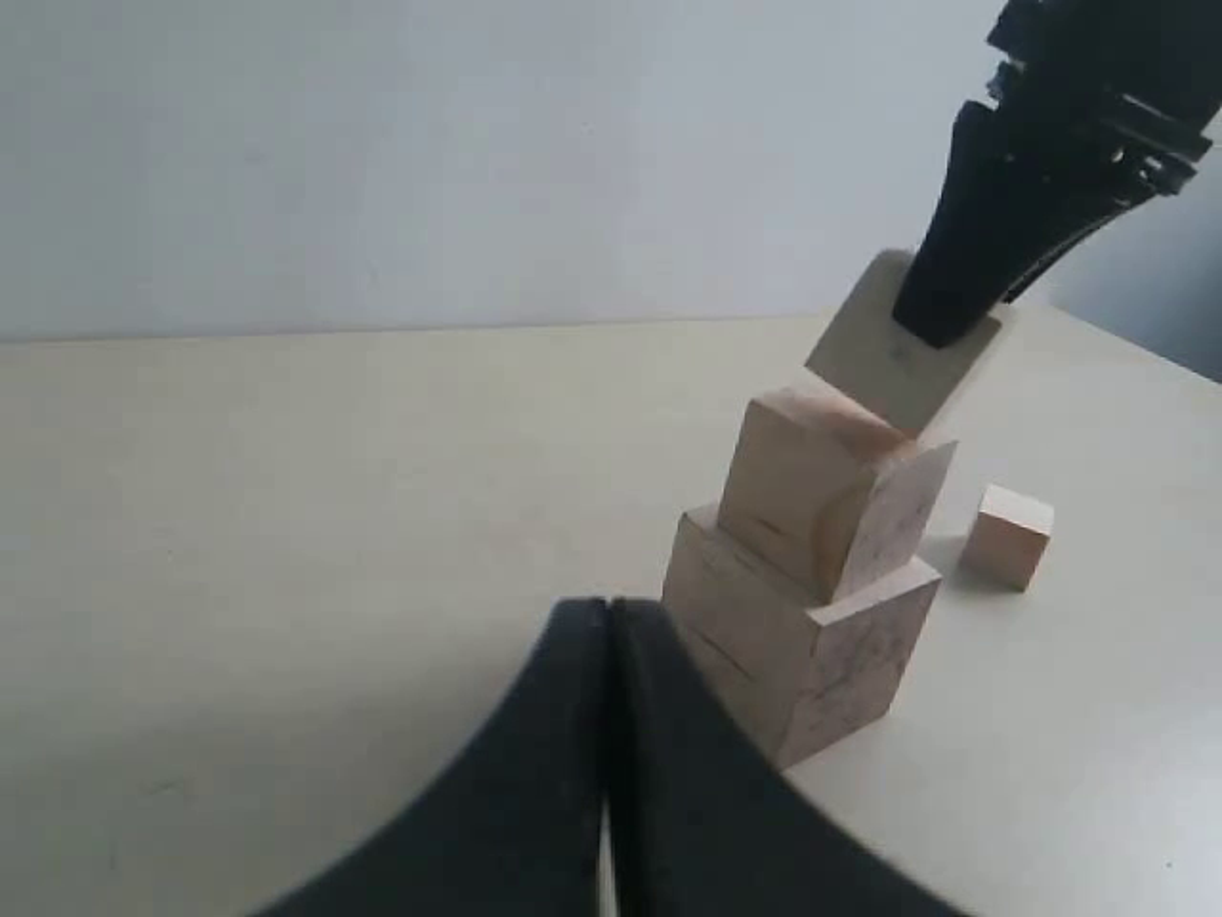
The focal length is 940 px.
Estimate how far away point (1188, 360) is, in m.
1.297
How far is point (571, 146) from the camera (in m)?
0.732
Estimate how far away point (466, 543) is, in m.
0.495
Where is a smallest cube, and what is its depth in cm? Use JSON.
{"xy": [1012, 530], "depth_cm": 52.2}
